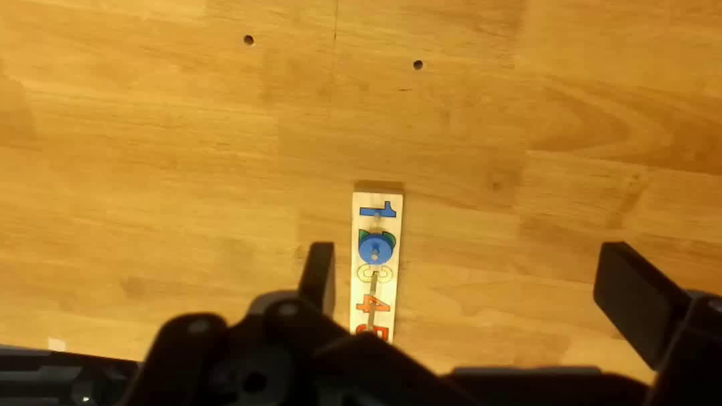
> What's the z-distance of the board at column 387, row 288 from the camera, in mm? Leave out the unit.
571
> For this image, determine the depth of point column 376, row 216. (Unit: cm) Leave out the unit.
53.4
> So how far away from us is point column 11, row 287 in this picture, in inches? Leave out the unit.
25.5
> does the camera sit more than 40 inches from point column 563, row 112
no
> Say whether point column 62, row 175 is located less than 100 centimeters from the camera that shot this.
yes
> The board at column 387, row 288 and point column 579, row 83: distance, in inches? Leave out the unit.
11.7
